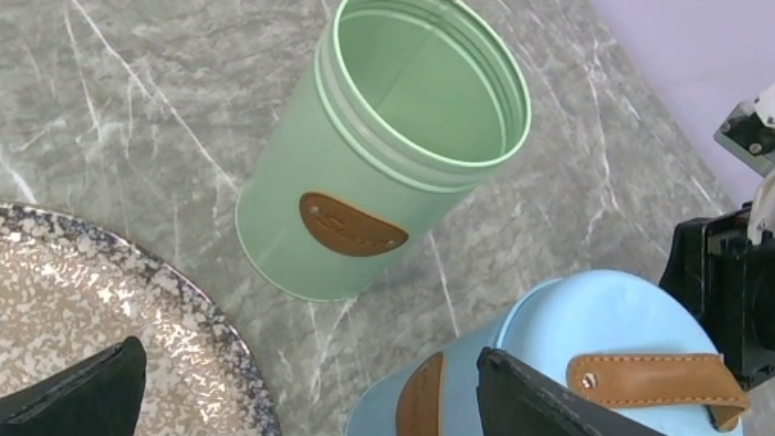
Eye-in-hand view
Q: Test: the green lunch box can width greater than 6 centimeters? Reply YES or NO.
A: YES.
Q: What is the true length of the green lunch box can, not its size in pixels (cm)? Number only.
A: 18.2
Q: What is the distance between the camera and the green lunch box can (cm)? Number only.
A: 35.3
